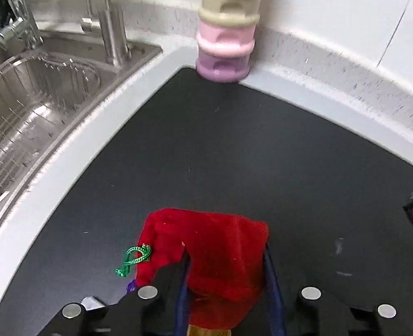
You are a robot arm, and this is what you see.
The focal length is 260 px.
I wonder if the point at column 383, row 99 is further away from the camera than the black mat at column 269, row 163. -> yes
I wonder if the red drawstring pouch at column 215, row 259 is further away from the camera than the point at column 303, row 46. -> no
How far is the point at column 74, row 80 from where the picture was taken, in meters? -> I'd estimate 0.378 m.
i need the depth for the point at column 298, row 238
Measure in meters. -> Roughly 0.209 m from the viewpoint.
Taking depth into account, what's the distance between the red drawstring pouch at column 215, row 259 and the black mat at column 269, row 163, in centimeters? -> Around 16.9 cm.
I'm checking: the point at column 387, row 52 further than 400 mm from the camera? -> no
